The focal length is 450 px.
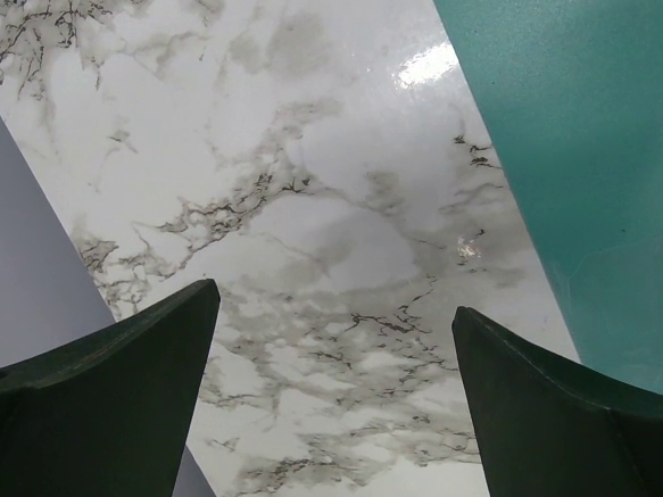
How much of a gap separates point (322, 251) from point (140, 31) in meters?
0.126

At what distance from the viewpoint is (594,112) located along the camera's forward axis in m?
0.134

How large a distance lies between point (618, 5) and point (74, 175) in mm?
266

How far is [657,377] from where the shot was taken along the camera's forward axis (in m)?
0.154

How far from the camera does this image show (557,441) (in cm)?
7.5

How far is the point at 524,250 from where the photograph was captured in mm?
159

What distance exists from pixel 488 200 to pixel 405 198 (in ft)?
0.103

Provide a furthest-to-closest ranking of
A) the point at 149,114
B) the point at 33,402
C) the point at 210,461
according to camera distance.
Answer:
the point at 210,461, the point at 149,114, the point at 33,402

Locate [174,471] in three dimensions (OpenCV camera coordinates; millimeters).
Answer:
(-43, 60, 120)

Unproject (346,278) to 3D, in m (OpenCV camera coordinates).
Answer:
(0.007, 0.013, 0.200)

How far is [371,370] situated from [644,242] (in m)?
0.127

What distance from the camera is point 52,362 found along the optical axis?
0.293 feet

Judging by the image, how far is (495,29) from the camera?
0.138 m

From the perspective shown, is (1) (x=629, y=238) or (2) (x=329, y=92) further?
(2) (x=329, y=92)

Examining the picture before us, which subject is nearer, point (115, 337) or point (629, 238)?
point (115, 337)

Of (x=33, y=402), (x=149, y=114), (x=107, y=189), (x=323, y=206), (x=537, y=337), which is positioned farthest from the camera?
(x=107, y=189)

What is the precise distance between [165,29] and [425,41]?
0.376ft

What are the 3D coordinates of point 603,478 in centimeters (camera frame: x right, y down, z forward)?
(3.9, 3.3, 6.1)

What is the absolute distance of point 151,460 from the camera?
105 mm

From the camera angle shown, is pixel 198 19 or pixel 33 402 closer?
pixel 33 402

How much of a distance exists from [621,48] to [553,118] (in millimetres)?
25

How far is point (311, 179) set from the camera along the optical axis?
0.189m

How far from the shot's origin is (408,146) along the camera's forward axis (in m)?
0.165
